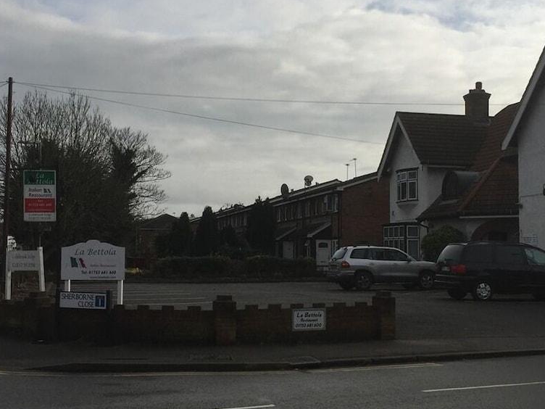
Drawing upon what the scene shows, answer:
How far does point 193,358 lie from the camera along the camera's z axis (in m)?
13.3

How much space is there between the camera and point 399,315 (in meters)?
19.6

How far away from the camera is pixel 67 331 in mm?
15629

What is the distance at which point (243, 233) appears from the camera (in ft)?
249

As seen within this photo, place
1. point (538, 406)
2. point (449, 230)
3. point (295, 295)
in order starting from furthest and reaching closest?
point (449, 230) > point (295, 295) > point (538, 406)

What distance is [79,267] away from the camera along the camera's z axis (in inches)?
625

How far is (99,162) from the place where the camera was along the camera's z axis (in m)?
44.0

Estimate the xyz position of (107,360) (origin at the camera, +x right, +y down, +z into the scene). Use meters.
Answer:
(-2.79, 2.65, 13.05)

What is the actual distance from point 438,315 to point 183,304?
7516mm

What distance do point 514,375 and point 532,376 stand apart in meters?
0.29

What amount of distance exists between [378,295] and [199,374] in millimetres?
5071

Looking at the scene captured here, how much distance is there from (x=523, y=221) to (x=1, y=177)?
27110mm

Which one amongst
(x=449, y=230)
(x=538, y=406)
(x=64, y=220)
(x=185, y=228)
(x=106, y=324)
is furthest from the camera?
(x=185, y=228)

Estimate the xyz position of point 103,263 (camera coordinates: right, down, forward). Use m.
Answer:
(-3.49, 1.22, 15.92)

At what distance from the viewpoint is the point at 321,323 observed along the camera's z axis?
1539cm

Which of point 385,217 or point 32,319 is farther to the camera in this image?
point 385,217

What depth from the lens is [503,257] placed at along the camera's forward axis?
23.6 metres

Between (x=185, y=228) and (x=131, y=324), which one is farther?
(x=185, y=228)

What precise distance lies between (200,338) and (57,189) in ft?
18.1

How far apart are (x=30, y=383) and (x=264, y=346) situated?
495cm

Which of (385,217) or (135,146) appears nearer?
(385,217)

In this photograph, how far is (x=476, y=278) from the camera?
2345cm

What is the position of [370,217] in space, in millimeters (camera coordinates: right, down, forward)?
(6305, 862, 48964)
